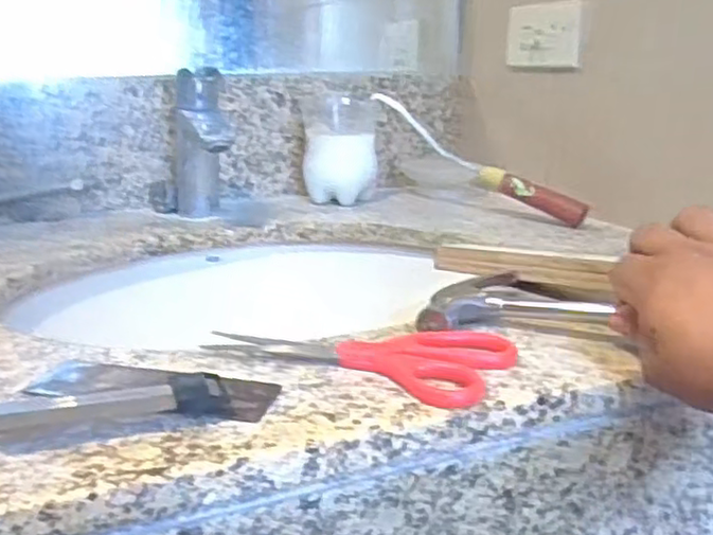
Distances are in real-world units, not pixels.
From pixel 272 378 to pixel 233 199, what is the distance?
52.2 cm

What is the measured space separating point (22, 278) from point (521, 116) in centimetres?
62.7

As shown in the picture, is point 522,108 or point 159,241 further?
point 522,108

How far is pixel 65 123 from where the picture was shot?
2.550ft

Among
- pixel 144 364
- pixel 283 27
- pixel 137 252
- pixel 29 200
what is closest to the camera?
pixel 144 364

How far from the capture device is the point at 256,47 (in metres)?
1.709

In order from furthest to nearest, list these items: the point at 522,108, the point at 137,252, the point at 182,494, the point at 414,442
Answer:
the point at 522,108, the point at 137,252, the point at 414,442, the point at 182,494

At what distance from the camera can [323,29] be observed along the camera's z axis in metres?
1.388

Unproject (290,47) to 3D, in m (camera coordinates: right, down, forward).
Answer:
(-0.159, -0.527, 1.712)

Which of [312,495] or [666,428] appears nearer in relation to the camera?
[312,495]

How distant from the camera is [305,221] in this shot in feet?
2.554

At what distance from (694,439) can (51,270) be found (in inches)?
20.46

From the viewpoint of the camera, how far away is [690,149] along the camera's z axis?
0.711m

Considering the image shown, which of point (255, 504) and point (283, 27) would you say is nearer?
point (255, 504)

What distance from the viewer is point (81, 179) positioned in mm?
776

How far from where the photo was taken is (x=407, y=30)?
108.8 cm

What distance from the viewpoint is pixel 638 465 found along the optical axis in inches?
16.89

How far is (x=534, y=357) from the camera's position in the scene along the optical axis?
42.5 centimetres

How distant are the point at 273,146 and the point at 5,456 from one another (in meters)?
0.625

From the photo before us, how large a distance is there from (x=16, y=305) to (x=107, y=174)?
0.824 feet

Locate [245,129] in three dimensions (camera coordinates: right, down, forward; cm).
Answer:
(-13.6, -16.8, 86.6)

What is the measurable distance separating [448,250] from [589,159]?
1.058 ft

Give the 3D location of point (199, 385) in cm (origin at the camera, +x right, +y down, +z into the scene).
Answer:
(-7.8, 5.8, 34.9)
